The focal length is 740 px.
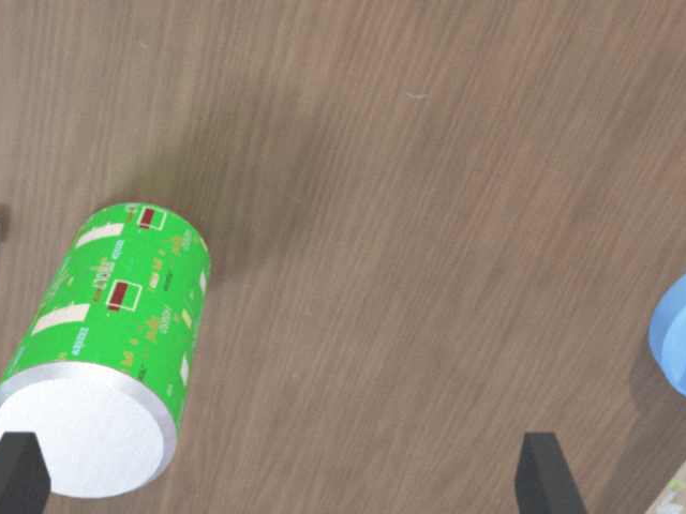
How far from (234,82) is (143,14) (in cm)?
4.6

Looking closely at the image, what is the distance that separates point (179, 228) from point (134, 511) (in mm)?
216

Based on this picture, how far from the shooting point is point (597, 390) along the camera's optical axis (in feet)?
1.389

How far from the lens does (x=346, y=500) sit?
46.4 centimetres

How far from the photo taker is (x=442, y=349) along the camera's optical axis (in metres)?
0.403

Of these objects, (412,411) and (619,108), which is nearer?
(619,108)

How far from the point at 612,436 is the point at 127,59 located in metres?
0.341

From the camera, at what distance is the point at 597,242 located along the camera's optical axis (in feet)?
1.216

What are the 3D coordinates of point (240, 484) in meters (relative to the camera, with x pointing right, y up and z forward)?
(-0.062, -0.139, 0.452)

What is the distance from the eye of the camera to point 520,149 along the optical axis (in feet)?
1.123

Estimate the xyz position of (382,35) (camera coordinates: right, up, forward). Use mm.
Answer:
(16, 93, 312)

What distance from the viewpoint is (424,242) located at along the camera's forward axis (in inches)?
14.43

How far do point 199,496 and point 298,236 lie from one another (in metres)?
0.195

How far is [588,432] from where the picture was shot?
441 mm

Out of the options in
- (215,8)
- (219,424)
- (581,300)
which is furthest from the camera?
(219,424)

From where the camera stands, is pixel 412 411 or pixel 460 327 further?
pixel 412 411

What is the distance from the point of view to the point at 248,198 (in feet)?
1.146

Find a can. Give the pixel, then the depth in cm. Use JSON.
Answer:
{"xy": [109, 352], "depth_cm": 25.5}
